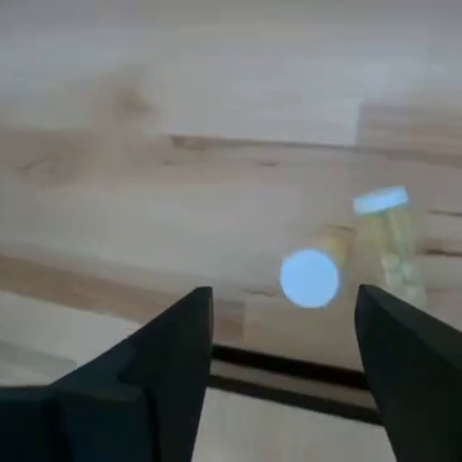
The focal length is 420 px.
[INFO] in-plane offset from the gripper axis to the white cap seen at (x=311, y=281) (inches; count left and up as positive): (-0.8, -1.2)
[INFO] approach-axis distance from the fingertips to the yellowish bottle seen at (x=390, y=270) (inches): 4.5
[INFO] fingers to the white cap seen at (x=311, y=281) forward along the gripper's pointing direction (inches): 2.8
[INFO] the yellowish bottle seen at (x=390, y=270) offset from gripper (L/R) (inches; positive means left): -2.8
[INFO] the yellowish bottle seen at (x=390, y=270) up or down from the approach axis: down
